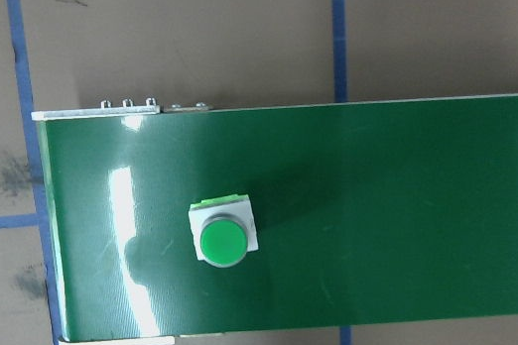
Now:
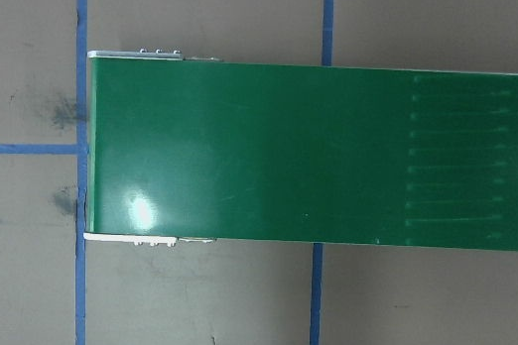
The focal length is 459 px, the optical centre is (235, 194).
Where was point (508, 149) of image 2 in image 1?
out of view
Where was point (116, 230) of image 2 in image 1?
[100, 335]
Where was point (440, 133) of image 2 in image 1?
[498, 177]
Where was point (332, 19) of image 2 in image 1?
[344, 26]
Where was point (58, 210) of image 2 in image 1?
[24, 295]
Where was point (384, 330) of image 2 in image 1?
out of view
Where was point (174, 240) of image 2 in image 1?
[172, 339]
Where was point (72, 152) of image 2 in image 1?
[32, 223]
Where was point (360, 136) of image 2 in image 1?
[399, 190]
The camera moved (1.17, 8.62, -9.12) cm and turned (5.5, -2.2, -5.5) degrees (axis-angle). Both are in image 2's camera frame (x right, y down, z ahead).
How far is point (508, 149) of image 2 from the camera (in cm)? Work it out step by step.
In image 1: out of view, so can't triangulate
Depth by eye ≈ 38.7 cm
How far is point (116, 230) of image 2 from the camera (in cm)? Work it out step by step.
In image 1: (100, 335)
Lens distortion: small
With the camera's turn undone = (100, 335) rotated by (-5.5, 2.2, 5.5) degrees = (100, 370)
Shift in y = 370 - 230 = 140 px
Pixels from centre = 370 - 194 = 176 px
Depth = (focal length × move down - pixels from centre × move ahead) / shift = (459 × 8.62 - 176 × (-9.12)) / 140 = (3956.58 - (-1605.12)) / 140 = 5561.7 / 140 = 39.7 cm
